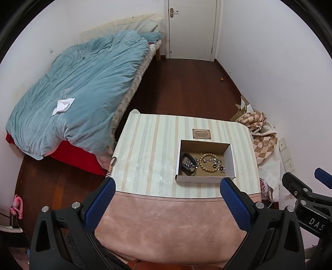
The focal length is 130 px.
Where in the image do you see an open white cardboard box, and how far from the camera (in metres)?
[205, 178], 0.343 metres

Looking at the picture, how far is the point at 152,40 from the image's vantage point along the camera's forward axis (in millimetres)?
1325

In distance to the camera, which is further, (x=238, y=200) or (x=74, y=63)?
(x=74, y=63)

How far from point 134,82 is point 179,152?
628 millimetres

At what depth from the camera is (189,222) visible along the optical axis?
1.064ft

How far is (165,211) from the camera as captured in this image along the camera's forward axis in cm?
34.9

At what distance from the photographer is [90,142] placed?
429 mm

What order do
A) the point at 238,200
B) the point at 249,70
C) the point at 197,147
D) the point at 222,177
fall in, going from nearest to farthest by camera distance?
the point at 238,200 → the point at 222,177 → the point at 197,147 → the point at 249,70

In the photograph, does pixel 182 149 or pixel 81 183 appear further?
pixel 81 183

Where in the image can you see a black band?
(187, 168)

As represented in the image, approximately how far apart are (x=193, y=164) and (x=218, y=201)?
6.11 inches

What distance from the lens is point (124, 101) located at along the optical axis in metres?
0.656

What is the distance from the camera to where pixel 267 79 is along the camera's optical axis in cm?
75.0

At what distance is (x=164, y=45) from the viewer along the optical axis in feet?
6.022

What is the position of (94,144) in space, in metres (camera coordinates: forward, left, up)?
(0.438, 0.282, -0.015)

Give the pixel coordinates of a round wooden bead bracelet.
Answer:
(209,164)

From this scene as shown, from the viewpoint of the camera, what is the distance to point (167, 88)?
4.785 feet

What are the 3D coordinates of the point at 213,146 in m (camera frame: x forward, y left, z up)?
(0.418, -0.158, -0.018)

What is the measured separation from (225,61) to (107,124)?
78.45 inches

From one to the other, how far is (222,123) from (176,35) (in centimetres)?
207.4
